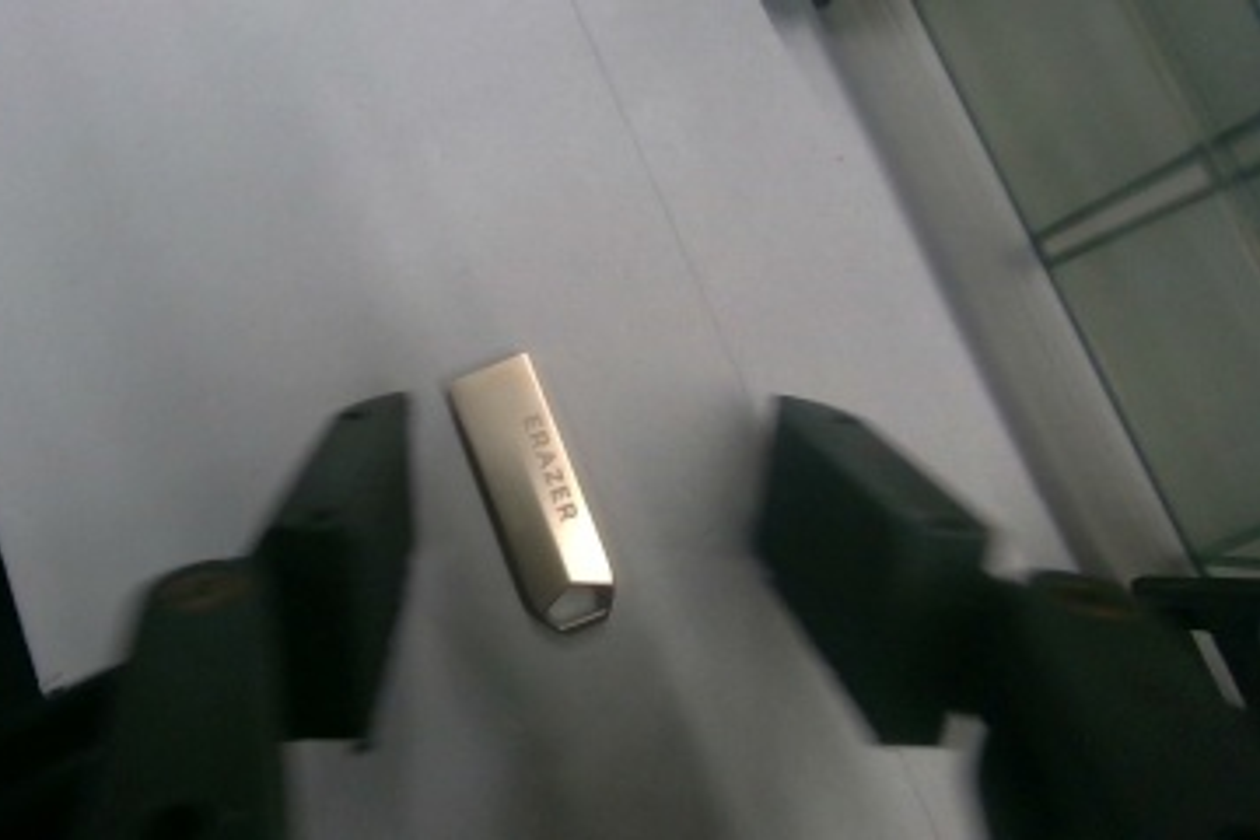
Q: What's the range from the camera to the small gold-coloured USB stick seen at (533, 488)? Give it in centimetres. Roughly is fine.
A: It's roughly 11 centimetres from the lens.
